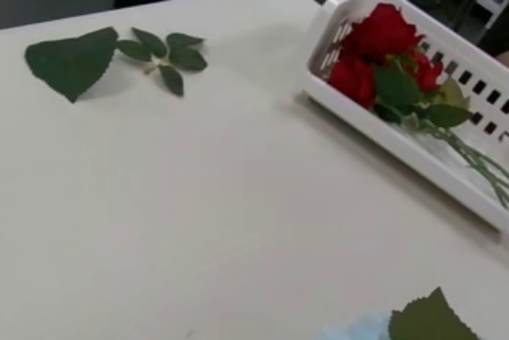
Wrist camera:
The rose at pixel (352, 77) is approximately 5.8cm in width.
